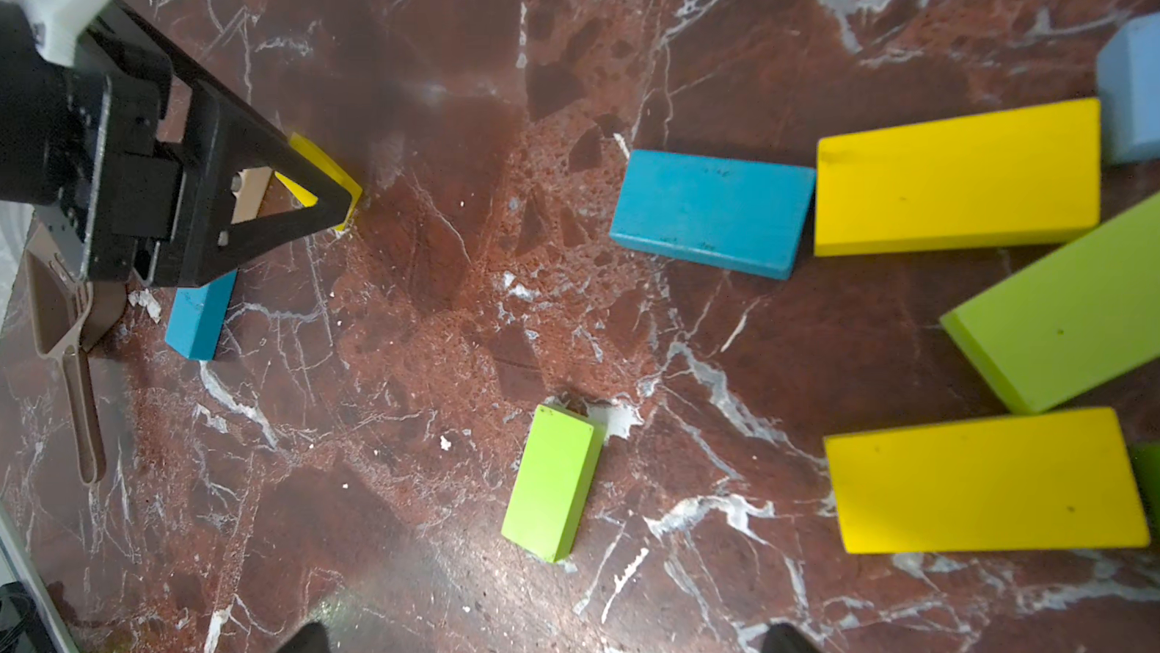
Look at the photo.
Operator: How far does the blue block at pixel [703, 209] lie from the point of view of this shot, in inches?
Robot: Roughly 6 in from the viewpoint.
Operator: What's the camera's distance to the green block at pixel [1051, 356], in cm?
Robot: Roughly 12 cm.
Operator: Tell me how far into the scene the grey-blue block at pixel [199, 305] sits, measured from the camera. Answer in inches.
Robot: 11 in or so.
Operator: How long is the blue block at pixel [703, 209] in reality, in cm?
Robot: close to 6 cm
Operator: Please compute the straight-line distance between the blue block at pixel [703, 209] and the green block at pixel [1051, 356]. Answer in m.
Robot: I'd say 0.09 m.
